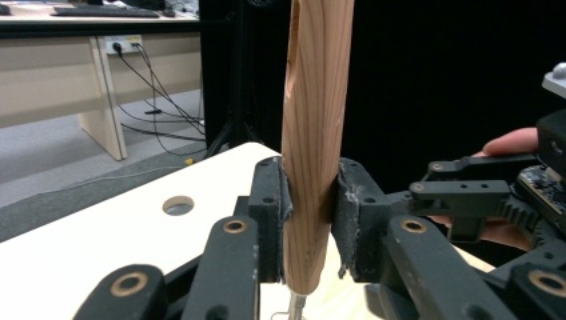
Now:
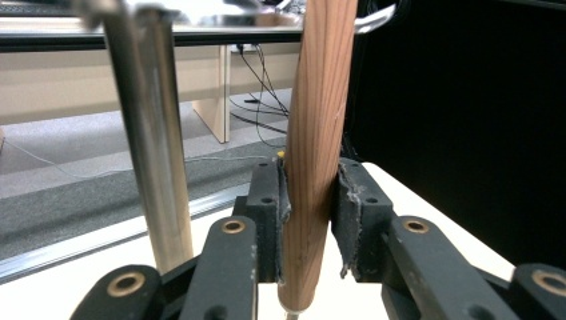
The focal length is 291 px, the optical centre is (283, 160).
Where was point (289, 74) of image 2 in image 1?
[182, 76]
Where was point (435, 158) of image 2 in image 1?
hidden
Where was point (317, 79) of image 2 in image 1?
moved
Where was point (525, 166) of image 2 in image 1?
[408, 127]
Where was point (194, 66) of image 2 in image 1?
[63, 73]
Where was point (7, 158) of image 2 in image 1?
out of view
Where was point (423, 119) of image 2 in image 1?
hidden
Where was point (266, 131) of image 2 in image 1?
[170, 140]
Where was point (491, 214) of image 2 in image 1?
[391, 179]
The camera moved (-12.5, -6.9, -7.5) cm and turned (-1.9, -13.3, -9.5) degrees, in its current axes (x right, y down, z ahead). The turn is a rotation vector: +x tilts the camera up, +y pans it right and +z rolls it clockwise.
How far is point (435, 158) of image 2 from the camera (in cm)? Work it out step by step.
In image 1: hidden, so can't triangulate
Depth ≈ 118.0 cm
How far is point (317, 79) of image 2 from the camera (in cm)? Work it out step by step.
In image 1: it moved, so can't triangulate
Depth ≈ 7.8 cm
